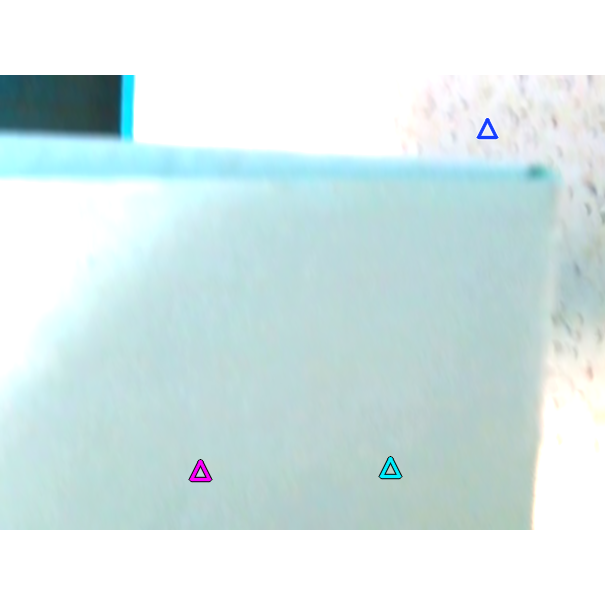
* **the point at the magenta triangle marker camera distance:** 2.0 inches.
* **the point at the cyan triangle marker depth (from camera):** 2.1 inches.
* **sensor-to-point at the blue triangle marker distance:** 7.7 inches.
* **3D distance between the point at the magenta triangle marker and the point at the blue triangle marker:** 6.8 inches.
